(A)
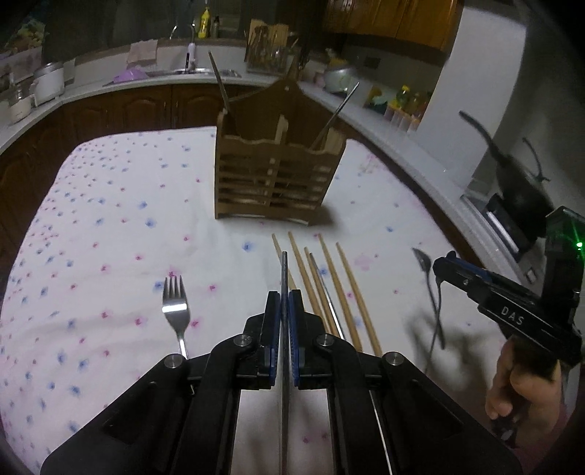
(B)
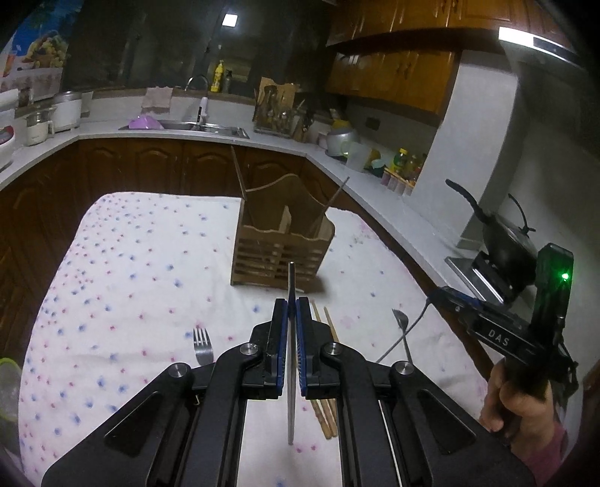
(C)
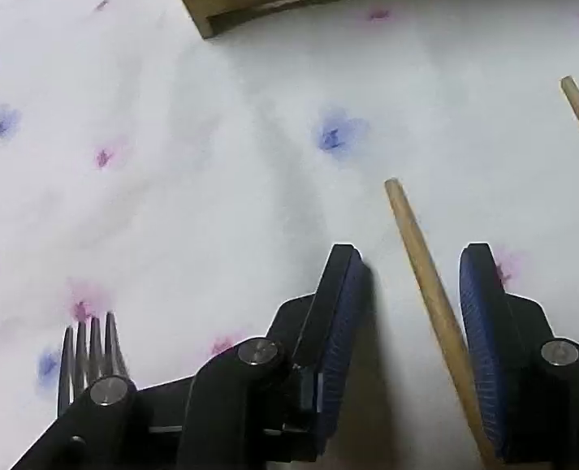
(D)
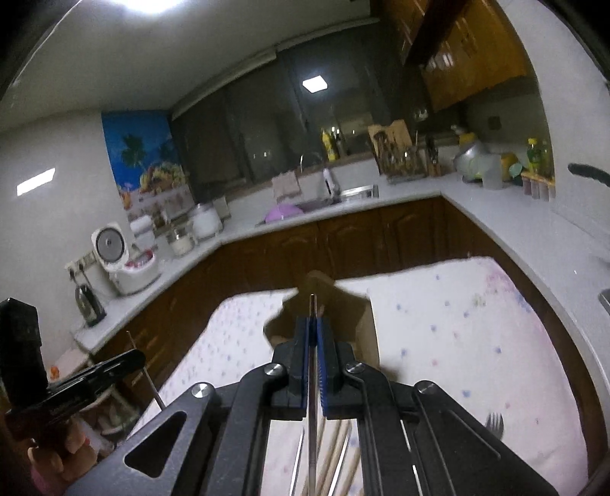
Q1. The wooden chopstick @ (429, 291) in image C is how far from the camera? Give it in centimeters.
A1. 12cm

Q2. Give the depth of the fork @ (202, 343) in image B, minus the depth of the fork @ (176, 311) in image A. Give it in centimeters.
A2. 8cm

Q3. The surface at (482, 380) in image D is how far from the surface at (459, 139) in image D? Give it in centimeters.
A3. 158cm

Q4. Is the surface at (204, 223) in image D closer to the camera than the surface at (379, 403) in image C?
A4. no

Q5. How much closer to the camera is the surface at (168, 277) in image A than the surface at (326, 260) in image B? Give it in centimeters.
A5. 30cm

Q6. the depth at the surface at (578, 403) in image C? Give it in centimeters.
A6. 6cm

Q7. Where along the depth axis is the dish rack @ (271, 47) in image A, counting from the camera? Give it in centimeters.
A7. 108cm

